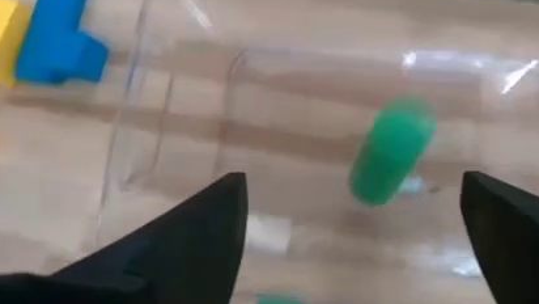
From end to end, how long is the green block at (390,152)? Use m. 0.080 m end to end.
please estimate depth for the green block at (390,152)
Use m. Looks like 0.268 m.
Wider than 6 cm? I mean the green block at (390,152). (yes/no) No
